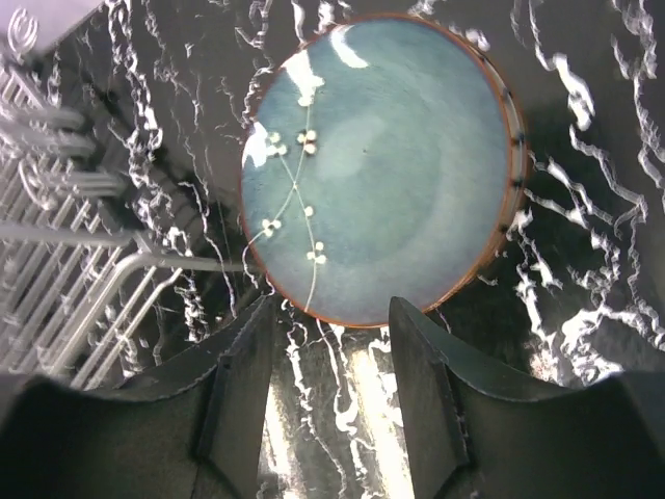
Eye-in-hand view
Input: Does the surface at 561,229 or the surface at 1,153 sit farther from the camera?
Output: the surface at 1,153
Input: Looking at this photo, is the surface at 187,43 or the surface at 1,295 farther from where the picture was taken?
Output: the surface at 1,295
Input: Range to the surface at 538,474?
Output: 4.8 cm
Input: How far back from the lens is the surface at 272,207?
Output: 33.1 cm
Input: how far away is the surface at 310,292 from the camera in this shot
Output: 30.9 cm
